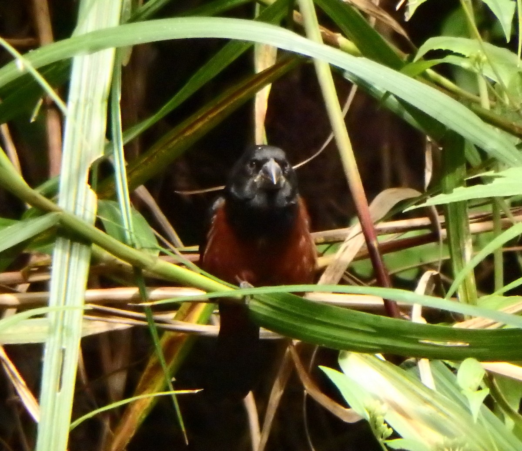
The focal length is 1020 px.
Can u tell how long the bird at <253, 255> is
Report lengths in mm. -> 108 millimeters
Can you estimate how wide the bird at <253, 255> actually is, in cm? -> 4.9 centimeters
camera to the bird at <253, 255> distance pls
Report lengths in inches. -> 17.0 inches
